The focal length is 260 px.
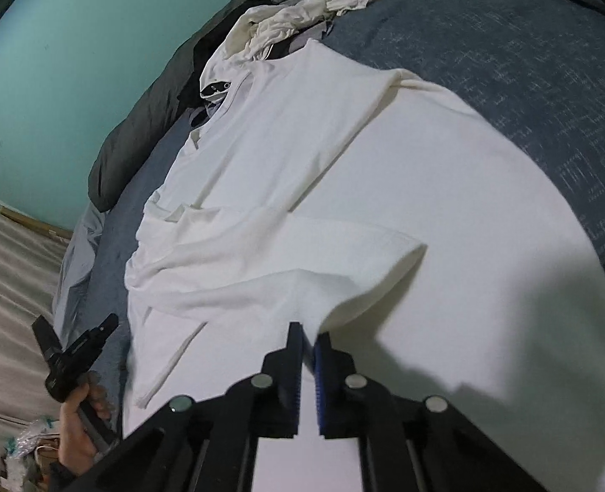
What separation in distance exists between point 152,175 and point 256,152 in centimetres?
54.4

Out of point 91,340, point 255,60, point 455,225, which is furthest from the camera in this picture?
point 255,60

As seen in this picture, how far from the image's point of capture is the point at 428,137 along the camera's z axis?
0.131m

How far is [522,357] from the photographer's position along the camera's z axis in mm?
64

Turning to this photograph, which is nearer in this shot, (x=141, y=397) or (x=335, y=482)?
(x=335, y=482)

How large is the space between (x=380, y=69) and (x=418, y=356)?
237 millimetres

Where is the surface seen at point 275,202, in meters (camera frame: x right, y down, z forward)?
(-0.020, -0.033, 0.195)

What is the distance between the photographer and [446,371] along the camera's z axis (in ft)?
0.266

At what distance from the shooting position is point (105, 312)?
0.522 meters

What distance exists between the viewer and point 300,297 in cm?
13.1

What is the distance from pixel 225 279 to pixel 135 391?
0.231m

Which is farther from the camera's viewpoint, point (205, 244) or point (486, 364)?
point (205, 244)

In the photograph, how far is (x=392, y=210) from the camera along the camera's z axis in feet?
0.428

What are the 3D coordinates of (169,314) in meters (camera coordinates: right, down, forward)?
(-0.139, 0.070, 0.242)

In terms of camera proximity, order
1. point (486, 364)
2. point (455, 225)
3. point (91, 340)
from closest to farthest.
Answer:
1. point (486, 364)
2. point (455, 225)
3. point (91, 340)

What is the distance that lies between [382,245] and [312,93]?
18.8cm

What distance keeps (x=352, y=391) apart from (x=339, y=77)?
249 millimetres

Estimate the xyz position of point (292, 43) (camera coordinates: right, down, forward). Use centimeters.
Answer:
(-1.9, -34.7, 34.8)

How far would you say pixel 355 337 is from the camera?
4.50 inches

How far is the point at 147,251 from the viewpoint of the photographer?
0.330 meters

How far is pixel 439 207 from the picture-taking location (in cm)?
11.3

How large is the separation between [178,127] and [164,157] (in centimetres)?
13.6

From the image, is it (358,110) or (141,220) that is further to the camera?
(141,220)
